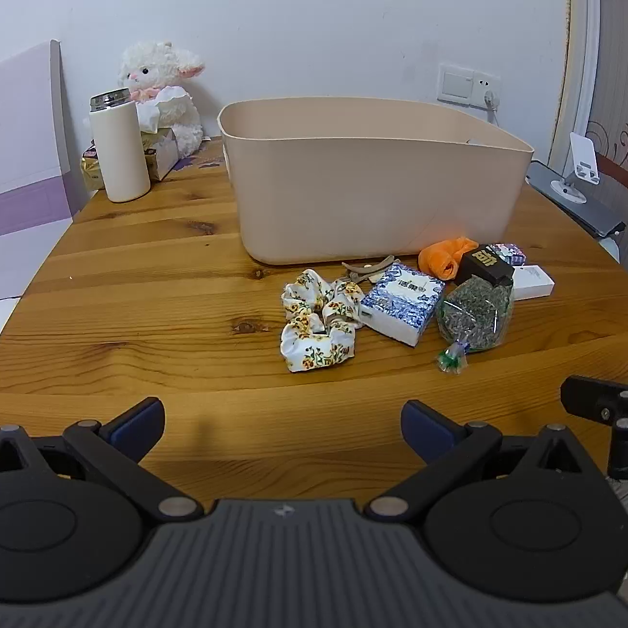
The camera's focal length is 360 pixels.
If the camera photo were rotated 360 degrees, which side of the plush lamb would the hair clip appear on: right or left?
=> right
To get the white thermos out of the picture by the shortest sideways route, do I slide it right or left?
=> left
Would a sticker reading 'bigger of the pair' be misplaced if it went on the blue-and-white tissue pack rather than the beige plastic bin at (x=371, y=193)?
=> yes
If the image were flipped so that up becomes down, which side of the plush lamb would the floral scrunchie be on, left or right?
=> right
Wedging a spacer between the white thermos and the floral scrunchie, should it be placed just right or left of the floral scrunchie in the image?
=> left
Suppose a radar at the camera lens pinged once. Would the echo off the plush lamb arrive before the echo off the blue-and-white tissue pack?
=> no
